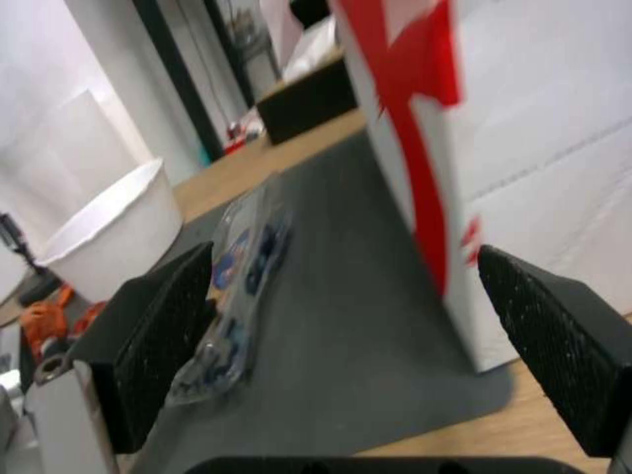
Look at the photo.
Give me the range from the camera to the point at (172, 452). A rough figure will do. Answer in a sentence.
The range from the camera to the point at (172, 452) is 26 centimetres.
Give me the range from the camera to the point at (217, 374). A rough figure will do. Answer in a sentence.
The range from the camera to the point at (217, 374) is 26 centimetres.
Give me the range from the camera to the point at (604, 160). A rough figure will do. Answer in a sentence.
The range from the camera to the point at (604, 160) is 12 centimetres.
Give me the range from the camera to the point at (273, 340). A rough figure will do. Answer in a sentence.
The range from the camera to the point at (273, 340) is 29 centimetres.
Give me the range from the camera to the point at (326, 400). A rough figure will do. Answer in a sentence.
The range from the camera to the point at (326, 400) is 23 centimetres.
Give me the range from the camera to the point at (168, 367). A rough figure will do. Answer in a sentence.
The range from the camera to the point at (168, 367) is 9 centimetres.
